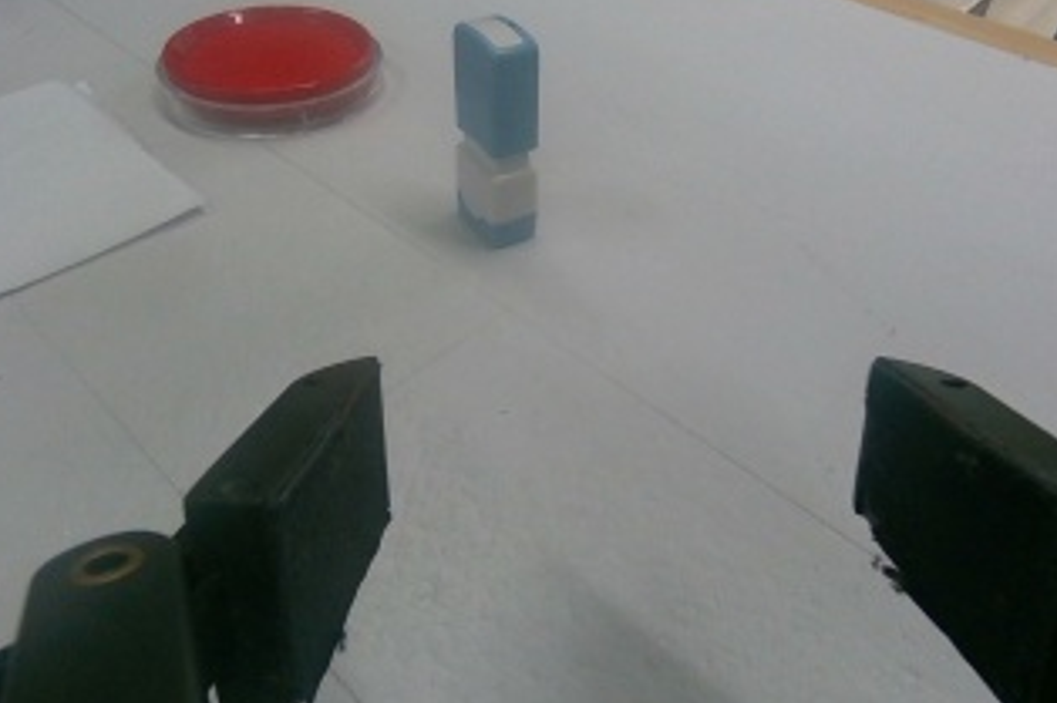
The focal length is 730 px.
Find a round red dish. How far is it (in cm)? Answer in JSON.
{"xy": [267, 65], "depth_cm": 26.5}
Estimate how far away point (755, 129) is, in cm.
27.9
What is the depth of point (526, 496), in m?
0.161
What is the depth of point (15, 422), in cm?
16.6
